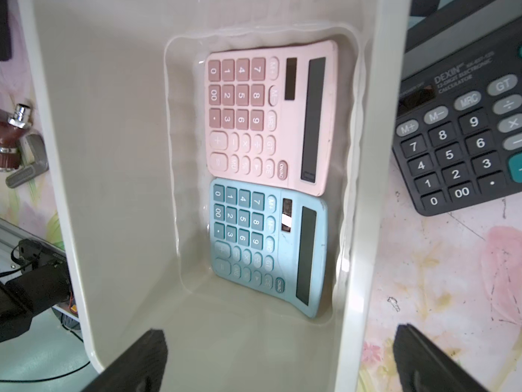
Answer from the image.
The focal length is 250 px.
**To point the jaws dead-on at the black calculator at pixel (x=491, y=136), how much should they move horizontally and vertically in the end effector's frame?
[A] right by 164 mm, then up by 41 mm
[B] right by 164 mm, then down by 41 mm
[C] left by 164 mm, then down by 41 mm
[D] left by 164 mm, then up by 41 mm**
A

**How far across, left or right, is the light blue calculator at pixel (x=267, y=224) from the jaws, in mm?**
Left by 13 mm

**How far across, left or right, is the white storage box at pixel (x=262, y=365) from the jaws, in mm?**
Left by 14 mm

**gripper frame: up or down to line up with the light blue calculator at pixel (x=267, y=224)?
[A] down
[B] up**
A

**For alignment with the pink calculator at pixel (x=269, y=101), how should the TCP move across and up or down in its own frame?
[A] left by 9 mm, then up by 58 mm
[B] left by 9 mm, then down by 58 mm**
A

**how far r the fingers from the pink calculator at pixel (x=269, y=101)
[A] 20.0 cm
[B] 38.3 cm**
A

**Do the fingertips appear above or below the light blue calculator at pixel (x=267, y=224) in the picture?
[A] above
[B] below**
B

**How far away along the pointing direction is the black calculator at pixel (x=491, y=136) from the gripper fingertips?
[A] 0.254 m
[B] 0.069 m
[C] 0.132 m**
C

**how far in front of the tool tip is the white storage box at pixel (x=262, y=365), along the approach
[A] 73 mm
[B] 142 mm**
A

